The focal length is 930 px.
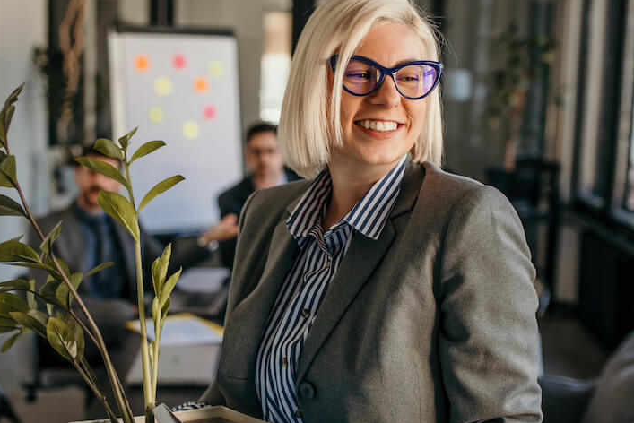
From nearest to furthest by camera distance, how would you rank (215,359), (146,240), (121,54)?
(215,359) → (146,240) → (121,54)

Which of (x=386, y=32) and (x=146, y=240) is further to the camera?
(x=146, y=240)

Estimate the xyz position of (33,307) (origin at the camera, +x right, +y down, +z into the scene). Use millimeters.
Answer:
(-353, 120, 1149)

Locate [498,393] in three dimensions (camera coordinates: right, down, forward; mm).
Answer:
(238, 240, 1232)

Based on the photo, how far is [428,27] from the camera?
4.60 ft

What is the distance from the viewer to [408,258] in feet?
4.20

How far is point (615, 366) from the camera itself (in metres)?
2.90

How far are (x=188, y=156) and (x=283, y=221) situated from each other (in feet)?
14.4

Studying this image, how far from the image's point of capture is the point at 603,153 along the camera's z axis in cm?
712

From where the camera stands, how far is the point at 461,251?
4.07ft

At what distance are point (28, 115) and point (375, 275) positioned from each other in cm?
603

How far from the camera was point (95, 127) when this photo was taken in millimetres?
7650

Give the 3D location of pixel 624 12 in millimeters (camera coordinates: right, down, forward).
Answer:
(2110, -1363, 6516)

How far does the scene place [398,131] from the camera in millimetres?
1368

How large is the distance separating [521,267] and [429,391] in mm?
209

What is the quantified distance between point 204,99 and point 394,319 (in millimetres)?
4756

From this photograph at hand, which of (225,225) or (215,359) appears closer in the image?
(215,359)

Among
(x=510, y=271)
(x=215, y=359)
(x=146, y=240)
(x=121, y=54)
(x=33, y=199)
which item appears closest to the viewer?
(x=510, y=271)

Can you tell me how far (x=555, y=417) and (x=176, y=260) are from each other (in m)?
1.77

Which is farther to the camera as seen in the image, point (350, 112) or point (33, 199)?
point (33, 199)

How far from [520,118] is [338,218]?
6527 mm

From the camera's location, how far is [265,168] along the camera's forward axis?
4.50 metres

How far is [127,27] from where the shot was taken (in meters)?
5.62
